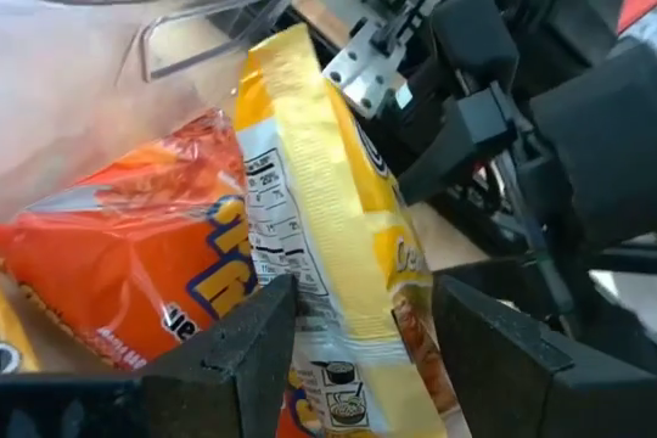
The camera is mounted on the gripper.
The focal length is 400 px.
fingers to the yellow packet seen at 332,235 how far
18 millimetres
